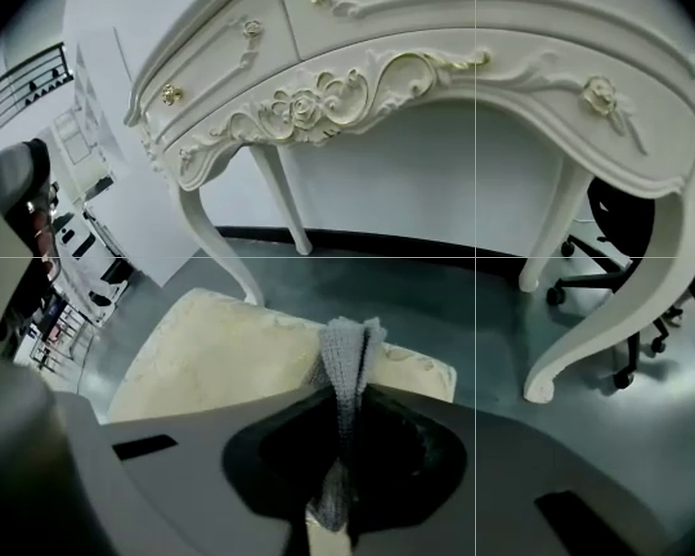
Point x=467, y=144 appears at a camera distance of 0.416 meters.
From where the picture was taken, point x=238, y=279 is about 0.625 meters away.
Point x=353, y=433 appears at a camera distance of 0.093 meters.
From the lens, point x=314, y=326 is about 0.155 meters away.
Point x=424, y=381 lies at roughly 0.109 meters from the camera.
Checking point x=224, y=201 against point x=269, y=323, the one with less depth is point x=269, y=323.
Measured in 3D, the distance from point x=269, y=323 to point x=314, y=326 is 0.040 meters.
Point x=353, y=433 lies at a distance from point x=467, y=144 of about 0.639 meters.
